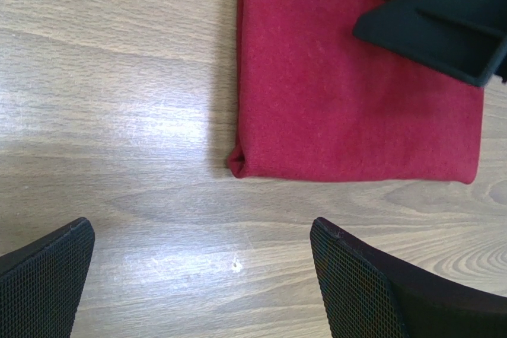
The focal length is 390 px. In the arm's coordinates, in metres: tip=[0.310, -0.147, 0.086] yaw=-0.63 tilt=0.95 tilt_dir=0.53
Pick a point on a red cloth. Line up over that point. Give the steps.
Red cloth: at (354, 116)
Where the gripper would land: (141, 209)
Error right in the picture: about 0.144 m
Error up in the picture: about 0.058 m
Picture right, in the arm's axes = (cos(yaw), sin(yaw)) = (cos(-0.63), sin(-0.63)) = (0.808, -0.589)
Picture up, in the arm's axes = (-sin(yaw), cos(yaw)) = (0.589, 0.808)
Move = error right * picture right + error up * picture up = 0.144 * (0.808, -0.589) + 0.058 * (0.589, 0.808) = (0.151, -0.038) m
Goal = tip + move = (0.310, -0.147) + (0.151, -0.038) = (0.461, -0.185) m
Length of the move = sqrt(0.151^2 + (-0.038)^2) = 0.156 m
Lined up to begin with (within 0.02 m)? 0.156 >= 0.02, so no
